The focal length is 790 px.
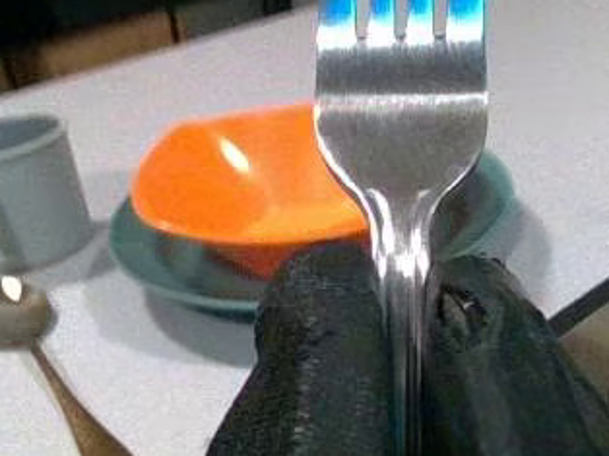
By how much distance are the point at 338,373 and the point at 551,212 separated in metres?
0.407

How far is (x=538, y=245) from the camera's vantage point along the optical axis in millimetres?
422

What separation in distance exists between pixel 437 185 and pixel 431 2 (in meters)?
0.026

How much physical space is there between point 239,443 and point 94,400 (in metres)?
0.311

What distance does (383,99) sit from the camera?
0.109 m

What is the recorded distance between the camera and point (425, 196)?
0.341ft

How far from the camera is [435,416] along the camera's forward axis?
67 millimetres

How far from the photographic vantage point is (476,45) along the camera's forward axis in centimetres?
11.2

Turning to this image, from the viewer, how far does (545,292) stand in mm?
383

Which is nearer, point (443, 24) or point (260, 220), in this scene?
point (443, 24)

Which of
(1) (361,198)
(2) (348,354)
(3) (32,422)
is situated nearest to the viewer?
(2) (348,354)

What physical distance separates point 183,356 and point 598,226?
23.5 cm

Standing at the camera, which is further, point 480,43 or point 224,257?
point 224,257

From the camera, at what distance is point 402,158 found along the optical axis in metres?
0.107

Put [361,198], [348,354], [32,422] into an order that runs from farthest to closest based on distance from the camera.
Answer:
[32,422] → [361,198] → [348,354]

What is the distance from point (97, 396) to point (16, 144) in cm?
19.7

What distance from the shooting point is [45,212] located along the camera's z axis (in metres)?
0.461

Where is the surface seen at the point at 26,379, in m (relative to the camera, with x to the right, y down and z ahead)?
(-0.129, 0.071, 0.372)

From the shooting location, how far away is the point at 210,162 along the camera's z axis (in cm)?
46.0

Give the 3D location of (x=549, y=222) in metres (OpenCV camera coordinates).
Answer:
(0.139, -0.003, 0.442)

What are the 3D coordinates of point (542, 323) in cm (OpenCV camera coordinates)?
(2.7, 1.1, 8.7)

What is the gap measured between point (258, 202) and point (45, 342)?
0.140 metres

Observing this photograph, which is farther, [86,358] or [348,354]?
[86,358]
